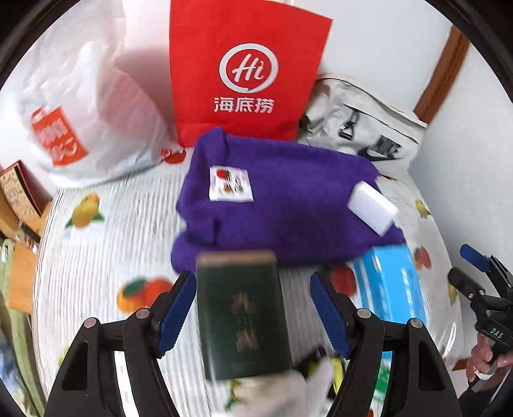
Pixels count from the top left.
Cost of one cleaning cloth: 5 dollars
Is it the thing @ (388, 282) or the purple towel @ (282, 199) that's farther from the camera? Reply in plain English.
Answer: Out of the thing @ (388, 282) and the purple towel @ (282, 199), the one further from the camera is the purple towel.
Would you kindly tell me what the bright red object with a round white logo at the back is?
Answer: A red bag
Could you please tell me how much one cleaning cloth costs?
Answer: 5 dollars
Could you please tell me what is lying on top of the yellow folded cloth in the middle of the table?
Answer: The folded cloth is actually purple, and a small white packet with red markings is lying on it.
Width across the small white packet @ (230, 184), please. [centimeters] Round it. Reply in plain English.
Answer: To grasp the small white packet @ (230, 184), the gripper must open about 6 cm.
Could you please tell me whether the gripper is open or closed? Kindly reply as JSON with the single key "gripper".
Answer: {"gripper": "open"}
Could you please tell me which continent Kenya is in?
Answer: Kenya is in Africa.
